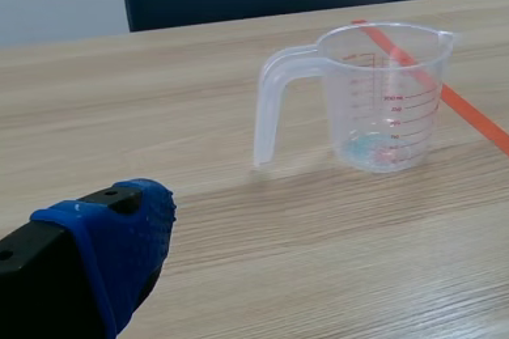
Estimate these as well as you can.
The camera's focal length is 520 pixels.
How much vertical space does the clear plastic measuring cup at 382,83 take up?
around 0.086 metres
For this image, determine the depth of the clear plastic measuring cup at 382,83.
around 0.316 metres
